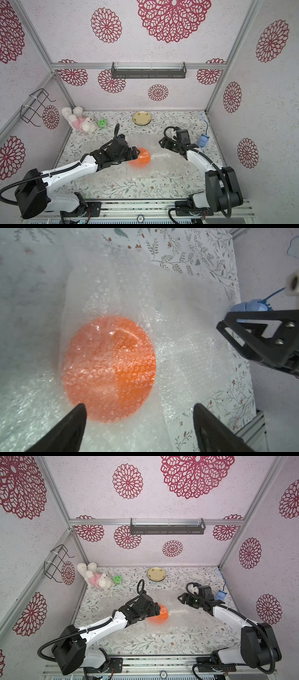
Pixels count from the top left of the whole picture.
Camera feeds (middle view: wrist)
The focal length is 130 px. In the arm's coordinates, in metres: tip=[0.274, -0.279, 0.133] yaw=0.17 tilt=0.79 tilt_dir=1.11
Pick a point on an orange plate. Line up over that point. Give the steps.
Orange plate: at (108, 369)
Where the gripper would land: (105, 384)
Gap right in the image ~ 0.004 m
Gap up in the image ~ 0.021 m
Image right, in the arm's axes = (cos(yaw), sin(yaw)) = (cos(0.17), sin(0.17)) = (0.986, 0.169)
Image up, in the arm's axes = (-sin(yaw), cos(yaw)) = (-0.169, 0.986)
Move = gap right * image right + gap up * image up = 0.004 * (0.986, 0.169) + 0.021 * (-0.169, 0.986) = (0.000, 0.021) m
New position = tip + move = (0.274, -0.279) + (0.000, 0.021) = (0.274, -0.258) m
Length of the move = sqrt(0.000**2 + 0.021**2) = 0.021 m
Lined up before the move (within 0.02 m)? 0.021 >= 0.02, so no
